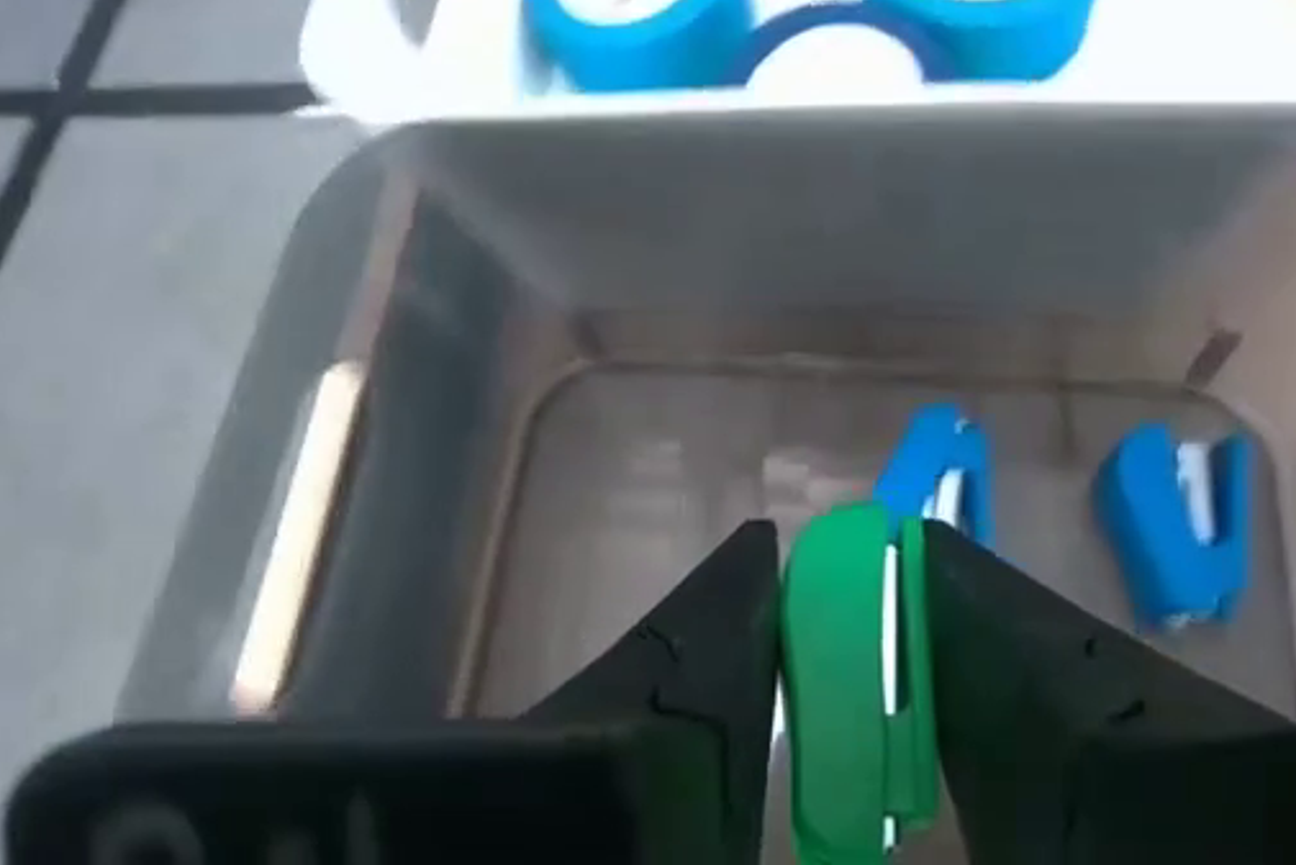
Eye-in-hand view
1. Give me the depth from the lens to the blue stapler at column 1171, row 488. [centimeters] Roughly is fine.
approximately 17 centimeters
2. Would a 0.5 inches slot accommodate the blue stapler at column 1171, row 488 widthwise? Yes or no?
no
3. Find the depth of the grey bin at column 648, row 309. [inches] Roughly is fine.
approximately 8 inches
